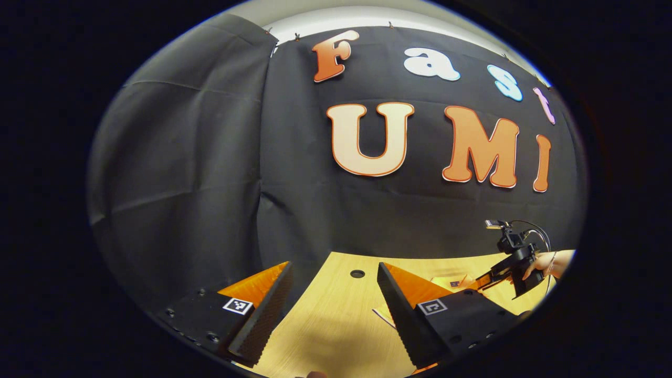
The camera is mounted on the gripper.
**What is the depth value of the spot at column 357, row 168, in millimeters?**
661

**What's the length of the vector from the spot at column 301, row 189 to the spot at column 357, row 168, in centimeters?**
25.5

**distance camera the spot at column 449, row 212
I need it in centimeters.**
56.0

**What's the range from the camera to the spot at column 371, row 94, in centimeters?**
54.9

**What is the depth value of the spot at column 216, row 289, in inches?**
17.2

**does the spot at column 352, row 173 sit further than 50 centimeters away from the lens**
Yes

